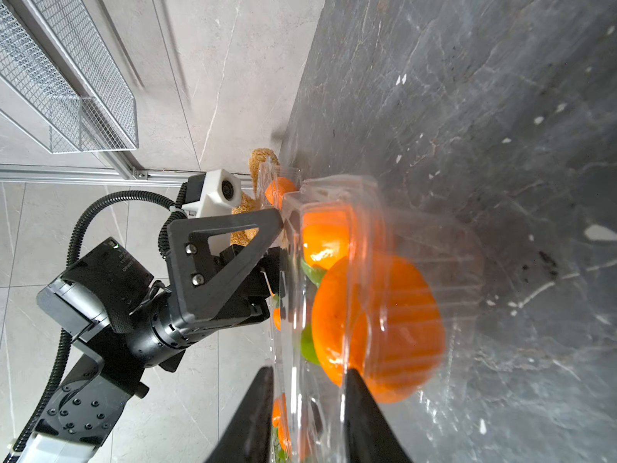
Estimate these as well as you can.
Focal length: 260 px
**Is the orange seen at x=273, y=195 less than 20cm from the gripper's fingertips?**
no

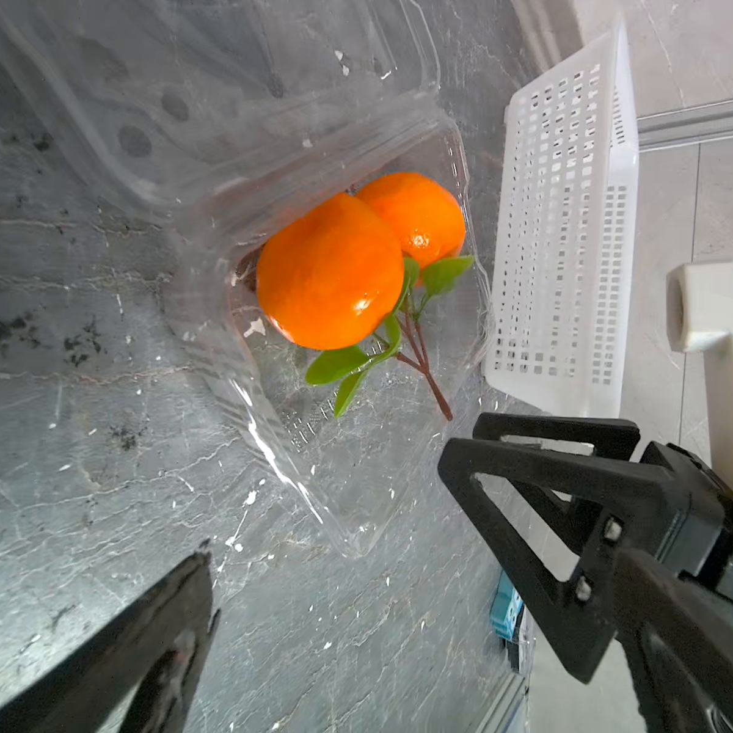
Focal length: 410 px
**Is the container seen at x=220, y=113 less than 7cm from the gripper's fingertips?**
no

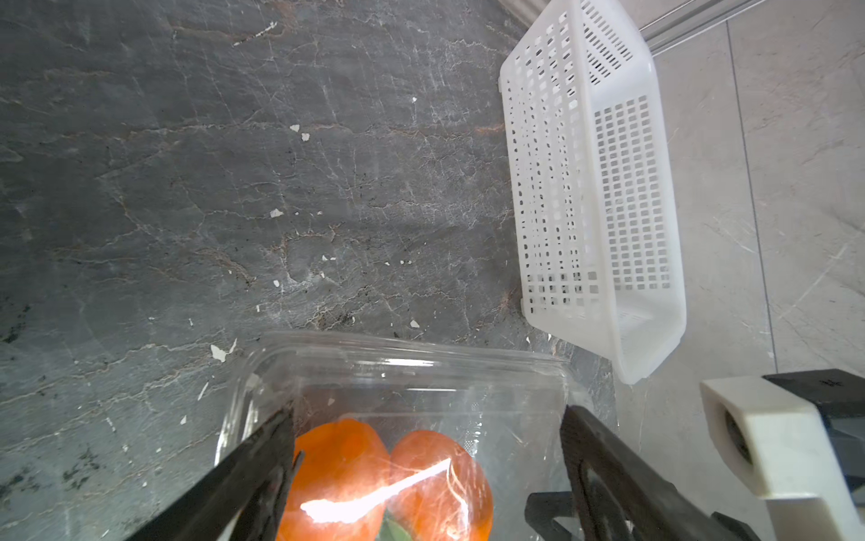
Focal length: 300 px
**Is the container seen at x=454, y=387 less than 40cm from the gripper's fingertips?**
yes

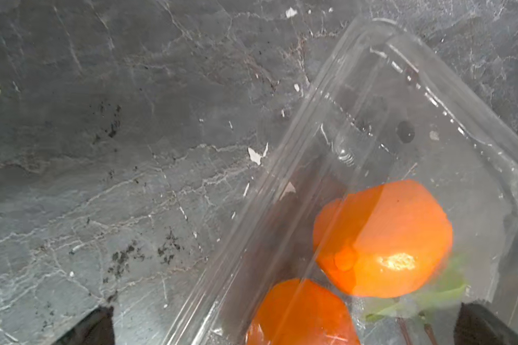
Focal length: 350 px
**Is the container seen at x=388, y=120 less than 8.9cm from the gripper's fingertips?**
no

